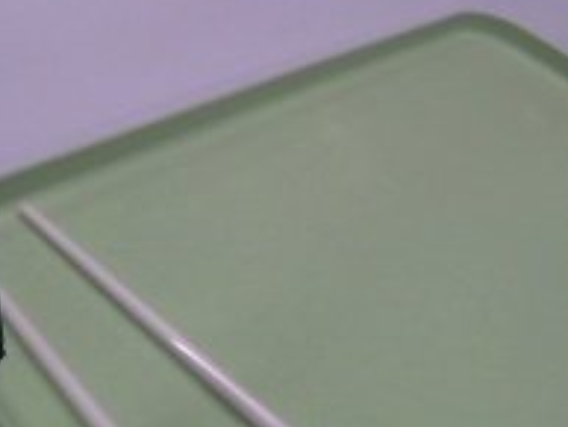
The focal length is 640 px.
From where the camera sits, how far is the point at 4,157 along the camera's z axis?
23.4 centimetres

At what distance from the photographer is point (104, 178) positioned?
0.780 ft

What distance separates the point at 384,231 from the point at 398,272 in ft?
0.07

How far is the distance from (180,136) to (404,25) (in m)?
0.20

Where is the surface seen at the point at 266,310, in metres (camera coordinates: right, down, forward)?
(-0.006, 0.033, 0.215)

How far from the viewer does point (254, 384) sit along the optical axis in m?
0.20

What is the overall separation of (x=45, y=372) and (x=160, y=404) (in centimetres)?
3.4

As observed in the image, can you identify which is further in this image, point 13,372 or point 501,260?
point 501,260

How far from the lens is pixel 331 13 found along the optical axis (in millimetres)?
389

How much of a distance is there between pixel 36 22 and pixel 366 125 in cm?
16.5

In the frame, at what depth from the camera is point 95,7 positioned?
0.32 metres

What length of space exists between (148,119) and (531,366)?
17.8cm

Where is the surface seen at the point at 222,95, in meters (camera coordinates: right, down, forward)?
(-0.027, -0.051, 0.276)

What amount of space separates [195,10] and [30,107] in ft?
0.42

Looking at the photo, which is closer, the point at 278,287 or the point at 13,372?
the point at 13,372

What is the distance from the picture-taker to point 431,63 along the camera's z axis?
0.37 metres

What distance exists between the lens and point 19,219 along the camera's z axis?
0.21m

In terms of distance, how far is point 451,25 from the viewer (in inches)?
15.54

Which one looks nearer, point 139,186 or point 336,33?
point 139,186

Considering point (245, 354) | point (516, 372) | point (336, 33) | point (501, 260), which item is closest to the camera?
point (245, 354)

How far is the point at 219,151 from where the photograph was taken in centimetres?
26.5

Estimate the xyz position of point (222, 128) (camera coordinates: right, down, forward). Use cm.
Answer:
(-2.7, -3.7, 27.6)

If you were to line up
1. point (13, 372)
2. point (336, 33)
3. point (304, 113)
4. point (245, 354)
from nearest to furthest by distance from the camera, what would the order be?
point (13, 372), point (245, 354), point (304, 113), point (336, 33)
